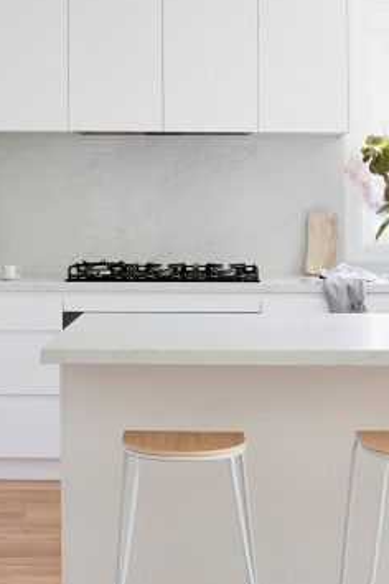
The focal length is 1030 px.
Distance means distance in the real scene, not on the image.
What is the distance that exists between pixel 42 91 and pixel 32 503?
6.36ft

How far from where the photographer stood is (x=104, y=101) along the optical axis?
4997 millimetres

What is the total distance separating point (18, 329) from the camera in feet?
16.0

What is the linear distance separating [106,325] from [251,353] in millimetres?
647

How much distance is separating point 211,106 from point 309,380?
2.43m

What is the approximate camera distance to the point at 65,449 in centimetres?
290

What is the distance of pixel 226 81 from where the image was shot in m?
4.98

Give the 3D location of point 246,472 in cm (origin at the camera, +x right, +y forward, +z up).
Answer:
(14, 287, -49)

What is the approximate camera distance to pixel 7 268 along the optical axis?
16.7 feet

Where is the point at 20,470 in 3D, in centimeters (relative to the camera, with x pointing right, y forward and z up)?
(-82, 499, -84)

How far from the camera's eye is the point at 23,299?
16.0 ft

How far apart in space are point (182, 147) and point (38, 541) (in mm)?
2272

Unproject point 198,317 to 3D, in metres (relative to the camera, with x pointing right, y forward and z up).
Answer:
(0.01, 3.23, -0.08)

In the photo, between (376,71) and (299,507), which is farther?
(376,71)

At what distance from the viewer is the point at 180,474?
2924 millimetres

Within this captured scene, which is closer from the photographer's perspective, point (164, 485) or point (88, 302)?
point (164, 485)

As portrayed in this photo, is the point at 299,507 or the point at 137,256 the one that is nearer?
the point at 299,507

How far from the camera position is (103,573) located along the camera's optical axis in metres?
2.91

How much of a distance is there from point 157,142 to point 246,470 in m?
2.86

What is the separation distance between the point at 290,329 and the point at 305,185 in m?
2.58

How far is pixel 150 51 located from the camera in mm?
4962
